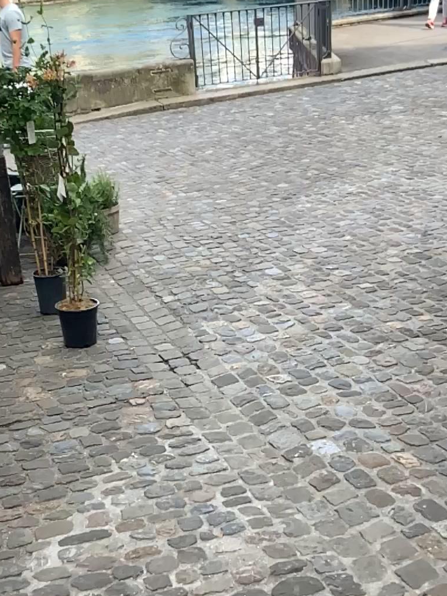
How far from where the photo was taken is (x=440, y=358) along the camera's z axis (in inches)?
153

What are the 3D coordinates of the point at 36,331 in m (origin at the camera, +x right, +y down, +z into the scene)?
(-0.93, 0.17, 4.61)

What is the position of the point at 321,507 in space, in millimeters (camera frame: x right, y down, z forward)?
(301, 641, 2863)

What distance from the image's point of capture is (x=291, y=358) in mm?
4030

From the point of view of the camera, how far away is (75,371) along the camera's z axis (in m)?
4.08

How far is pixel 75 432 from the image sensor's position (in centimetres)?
350

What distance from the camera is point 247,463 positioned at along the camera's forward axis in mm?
3171

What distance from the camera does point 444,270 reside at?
4.96 meters

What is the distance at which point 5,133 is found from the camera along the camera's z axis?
4.59 metres

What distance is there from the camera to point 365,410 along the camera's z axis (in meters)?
3.48

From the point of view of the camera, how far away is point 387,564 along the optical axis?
2552mm
